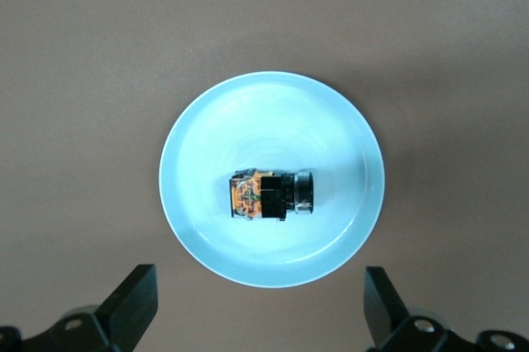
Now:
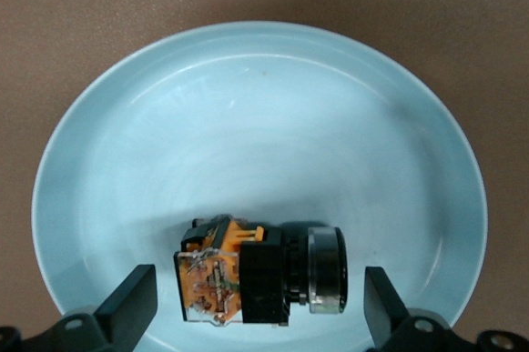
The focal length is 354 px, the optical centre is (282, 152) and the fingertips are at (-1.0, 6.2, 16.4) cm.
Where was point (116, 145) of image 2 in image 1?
[200, 131]
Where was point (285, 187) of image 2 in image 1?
[283, 153]
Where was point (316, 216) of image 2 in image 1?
[299, 169]
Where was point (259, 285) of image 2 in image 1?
[270, 195]
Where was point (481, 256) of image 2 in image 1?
[383, 185]
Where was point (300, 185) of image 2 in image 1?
[291, 151]
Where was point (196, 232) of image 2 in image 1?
[238, 172]
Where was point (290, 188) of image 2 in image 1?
[286, 153]
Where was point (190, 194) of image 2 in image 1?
[235, 156]
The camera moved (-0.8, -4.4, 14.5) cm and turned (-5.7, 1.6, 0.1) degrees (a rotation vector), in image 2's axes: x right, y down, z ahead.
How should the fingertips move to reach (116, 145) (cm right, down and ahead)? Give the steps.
In image 1: (200, 131)
Lens distortion: small
With the camera's turn undone = (200, 131) rotated by (5.7, -1.6, -0.1) degrees = (188, 95)
Parallax in x = 188 - 116 = 72 px
Pixels from centre = 188 - 282 = -94 px
Depth = (focal length * move right - pixels from centre * move ahead) / parallax = (354 * (-0.8) - (-94) * 14.5) / 72 = (-283.2 - (-1363)) / 72 = 1079.8 / 72 = 15.0 cm
Right of the camera = (x - centre x) * depth / focal length = (116 - 282) * 15.0 / 354 = -7.0 cm
Down from the camera = (y - centre y) * depth / focal length = (145 - 152) * 15.0 / 354 = -0.3 cm
From the fingertips = (right, down, depth) - fingertips = (-7.0, -0.3, 15.0) - (-1.0, 6.2, 16.4) = (-6.0, -6.5, -1.4) cm
Would closing now pinch that exact spot? no
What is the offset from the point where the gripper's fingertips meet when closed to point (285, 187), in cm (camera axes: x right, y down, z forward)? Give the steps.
In image 1: (283, 153)
Lens distortion: small
With the camera's turn undone = (283, 153) rotated by (5.7, -1.6, -0.1) degrees = (273, 118)
Parallax in y = 118 - 187 = -69 px
Pixels from centre = 118 - 152 = -34 px
Depth = (focal length * move down - pixels from centre * move ahead) / parallax = (354 * (-4.4) - (-34) * 14.5) / (-69) = (-1557.6 - (-493)) / (-69) = -1064.6 / (-69) = 15.4 cm
Right of the camera = (x - centre x) * depth / focal length = (285 - 282) * 15.4 / 354 = 0.1 cm
Down from the camera = (y - centre y) * depth / focal length = (187 - 152) * 15.4 / 354 = 1.5 cm
From the fingertips = (right, down, depth) - fingertips = (0.1, 1.5, 15.4) - (-1.0, 6.2, 16.4) = (1.1, -4.7, -1.0) cm
Would closing now pinch that exact spot? no
